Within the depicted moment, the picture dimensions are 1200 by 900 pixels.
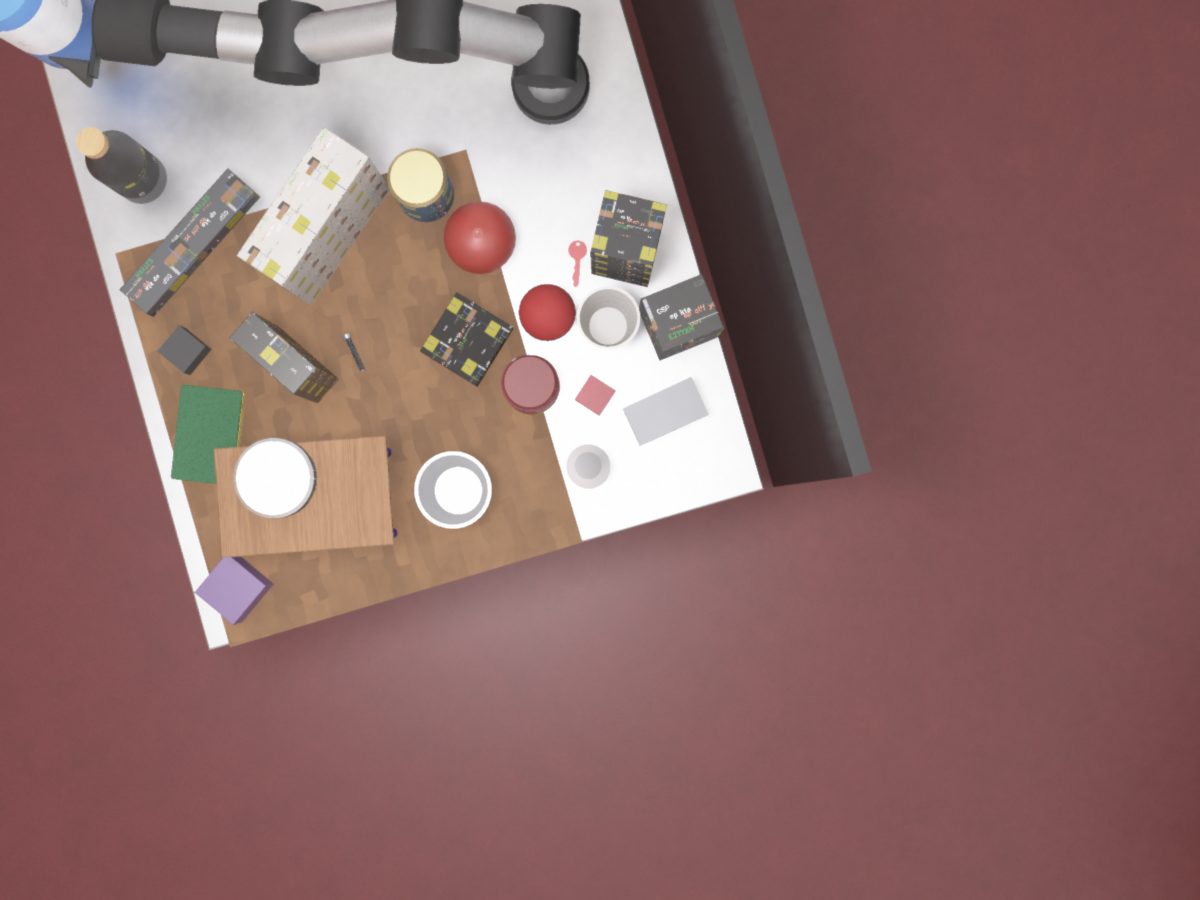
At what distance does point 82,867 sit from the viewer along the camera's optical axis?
117.32 inches

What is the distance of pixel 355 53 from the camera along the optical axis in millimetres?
2049

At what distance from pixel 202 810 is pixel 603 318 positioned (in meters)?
1.142

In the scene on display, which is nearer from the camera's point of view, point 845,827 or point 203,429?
point 203,429

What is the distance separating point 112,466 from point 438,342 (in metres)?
0.920

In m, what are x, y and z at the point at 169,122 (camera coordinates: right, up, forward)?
(-0.503, 0.382, 2.316)

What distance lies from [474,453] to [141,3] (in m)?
0.622

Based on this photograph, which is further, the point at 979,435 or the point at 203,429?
the point at 979,435

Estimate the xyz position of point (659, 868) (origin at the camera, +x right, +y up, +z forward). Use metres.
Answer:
(0.089, -0.629, 2.979)

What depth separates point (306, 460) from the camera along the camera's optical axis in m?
2.097

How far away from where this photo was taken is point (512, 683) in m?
2.988

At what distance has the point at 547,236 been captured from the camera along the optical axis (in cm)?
231.2

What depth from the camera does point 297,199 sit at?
2.099m

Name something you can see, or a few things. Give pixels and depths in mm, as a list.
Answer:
- ball (547, 312): 2242 mm
- sponge (205, 430): 2278 mm

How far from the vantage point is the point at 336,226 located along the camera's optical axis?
2.166m

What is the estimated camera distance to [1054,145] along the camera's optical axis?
3.012 meters

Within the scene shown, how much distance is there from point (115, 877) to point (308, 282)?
1200 millimetres

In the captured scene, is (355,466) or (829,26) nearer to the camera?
(355,466)
